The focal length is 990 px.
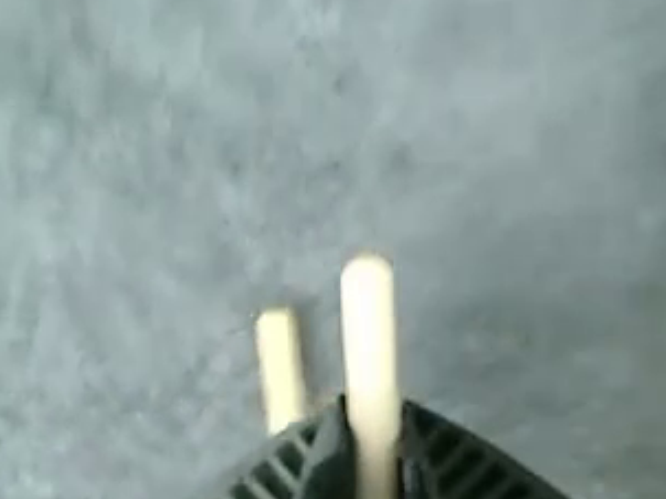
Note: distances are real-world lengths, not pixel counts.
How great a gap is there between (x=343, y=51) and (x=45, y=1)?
1.76 inches

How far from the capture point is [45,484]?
0.17 m

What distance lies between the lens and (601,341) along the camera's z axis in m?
0.18

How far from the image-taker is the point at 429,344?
0.564 ft

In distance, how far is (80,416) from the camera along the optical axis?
167 mm

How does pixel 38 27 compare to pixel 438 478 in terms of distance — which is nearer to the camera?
pixel 438 478

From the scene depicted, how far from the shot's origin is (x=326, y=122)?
165mm

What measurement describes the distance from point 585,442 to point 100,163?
9.7 centimetres

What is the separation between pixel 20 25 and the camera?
0.518 ft

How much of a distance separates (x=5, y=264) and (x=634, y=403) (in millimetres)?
110

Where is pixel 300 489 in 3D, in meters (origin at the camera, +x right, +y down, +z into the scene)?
(-0.004, 0.026, 0.109)

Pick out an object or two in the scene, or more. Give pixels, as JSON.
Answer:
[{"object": "chopstick", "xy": [370, 328]}]

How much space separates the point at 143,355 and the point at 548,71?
8.2 cm

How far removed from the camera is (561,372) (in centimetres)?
17.5

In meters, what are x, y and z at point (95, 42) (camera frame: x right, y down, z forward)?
(-0.035, -0.031, 0.160)

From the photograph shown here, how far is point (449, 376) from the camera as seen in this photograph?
17.3 cm
